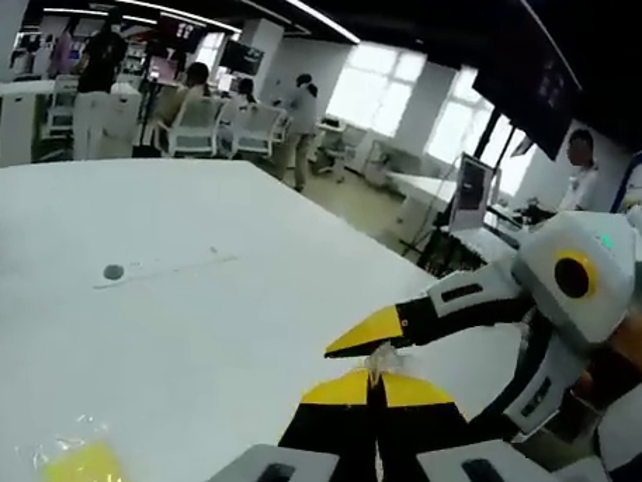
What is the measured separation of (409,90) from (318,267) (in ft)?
16.782

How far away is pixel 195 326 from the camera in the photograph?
39.1 cm

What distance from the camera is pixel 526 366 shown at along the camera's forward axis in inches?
5.06

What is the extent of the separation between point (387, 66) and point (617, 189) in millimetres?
4565

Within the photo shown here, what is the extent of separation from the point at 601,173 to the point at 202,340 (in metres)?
4.968

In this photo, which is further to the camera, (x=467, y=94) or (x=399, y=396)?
(x=467, y=94)

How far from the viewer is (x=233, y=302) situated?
464 millimetres

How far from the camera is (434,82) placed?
4406 millimetres

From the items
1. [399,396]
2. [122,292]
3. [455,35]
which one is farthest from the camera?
[455,35]

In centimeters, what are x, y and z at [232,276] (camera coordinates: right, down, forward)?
(-16.2, 6.3, 52.5)

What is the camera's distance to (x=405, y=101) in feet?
15.610

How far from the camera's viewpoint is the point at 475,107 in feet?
13.468

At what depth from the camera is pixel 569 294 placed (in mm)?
108

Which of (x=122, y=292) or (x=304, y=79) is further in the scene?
(x=304, y=79)

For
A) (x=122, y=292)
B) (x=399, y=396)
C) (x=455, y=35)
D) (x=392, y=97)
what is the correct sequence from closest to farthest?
(x=399, y=396) < (x=122, y=292) < (x=455, y=35) < (x=392, y=97)

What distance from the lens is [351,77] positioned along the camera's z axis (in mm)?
5236

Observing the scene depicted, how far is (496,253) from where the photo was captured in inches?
32.83

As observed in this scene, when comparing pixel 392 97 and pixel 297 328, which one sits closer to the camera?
pixel 297 328

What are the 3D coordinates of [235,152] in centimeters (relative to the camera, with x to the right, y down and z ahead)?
(-91.7, -90.2, 293.2)

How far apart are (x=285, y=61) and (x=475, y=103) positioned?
4.347 m

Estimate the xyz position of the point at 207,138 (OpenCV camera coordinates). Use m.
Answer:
(-1.095, -0.932, 2.538)

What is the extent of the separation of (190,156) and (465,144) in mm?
4101

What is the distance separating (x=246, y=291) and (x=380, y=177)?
15.589ft
